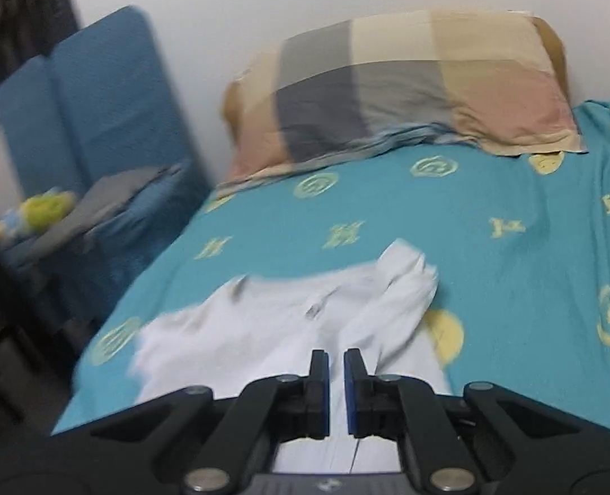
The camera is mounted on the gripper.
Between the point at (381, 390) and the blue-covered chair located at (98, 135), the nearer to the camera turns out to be the point at (381, 390).
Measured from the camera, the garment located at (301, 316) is 0.405 m away.
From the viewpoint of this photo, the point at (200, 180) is 1.168 m away.
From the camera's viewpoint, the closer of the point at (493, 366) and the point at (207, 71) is the point at (493, 366).
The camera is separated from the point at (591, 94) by 0.877 m.
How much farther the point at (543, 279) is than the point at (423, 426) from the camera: 0.292 m.
